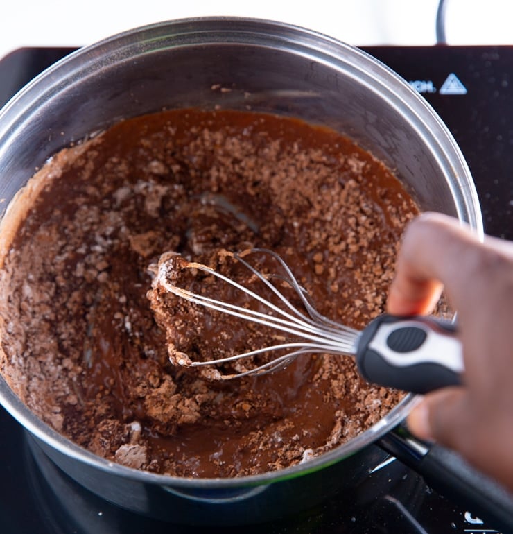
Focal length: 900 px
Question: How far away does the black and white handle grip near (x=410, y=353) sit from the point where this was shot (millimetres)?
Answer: 378 millimetres

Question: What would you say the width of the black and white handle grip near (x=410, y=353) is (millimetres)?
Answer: 31 millimetres

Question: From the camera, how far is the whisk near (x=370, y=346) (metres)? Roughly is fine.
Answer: 0.39 metres

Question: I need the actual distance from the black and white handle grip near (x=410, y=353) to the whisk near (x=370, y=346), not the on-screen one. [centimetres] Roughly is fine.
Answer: 2 centimetres

